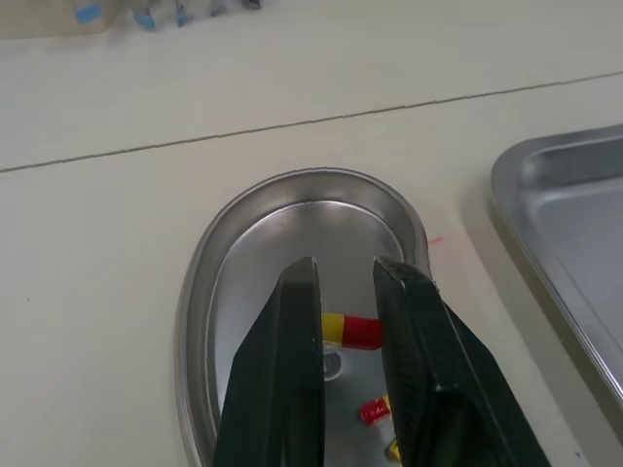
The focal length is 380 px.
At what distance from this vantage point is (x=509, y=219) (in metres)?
0.183

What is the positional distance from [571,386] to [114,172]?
0.903 feet

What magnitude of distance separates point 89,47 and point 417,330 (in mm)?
431

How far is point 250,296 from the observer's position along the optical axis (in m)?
0.188

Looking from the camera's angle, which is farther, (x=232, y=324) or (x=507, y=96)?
(x=507, y=96)

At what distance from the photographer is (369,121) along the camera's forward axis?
274 mm

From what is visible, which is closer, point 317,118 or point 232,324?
point 232,324

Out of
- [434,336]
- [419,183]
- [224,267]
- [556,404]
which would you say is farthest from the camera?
[419,183]

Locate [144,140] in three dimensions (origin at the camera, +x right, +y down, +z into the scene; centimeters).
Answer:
(-12.2, -6.6, 27.3)

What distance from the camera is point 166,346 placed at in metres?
0.171

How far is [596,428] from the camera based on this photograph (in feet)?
0.468

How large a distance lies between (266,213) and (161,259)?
0.061 meters

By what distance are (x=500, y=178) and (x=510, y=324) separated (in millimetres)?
75

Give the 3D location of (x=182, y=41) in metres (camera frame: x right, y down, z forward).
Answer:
(-0.127, -0.183, 0.365)

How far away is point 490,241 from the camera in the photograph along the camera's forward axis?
20.1cm

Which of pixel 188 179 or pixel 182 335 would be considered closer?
pixel 182 335

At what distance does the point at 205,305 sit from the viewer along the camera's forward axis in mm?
177

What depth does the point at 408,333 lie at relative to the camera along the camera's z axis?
0.069 metres

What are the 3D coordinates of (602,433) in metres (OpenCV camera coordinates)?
(0.106, 0.075, 0.142)

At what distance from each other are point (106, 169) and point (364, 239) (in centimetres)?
17.9

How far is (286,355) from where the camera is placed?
2.50 inches

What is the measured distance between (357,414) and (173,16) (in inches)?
16.02

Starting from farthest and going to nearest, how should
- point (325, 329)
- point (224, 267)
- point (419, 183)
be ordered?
point (419, 183) → point (224, 267) → point (325, 329)
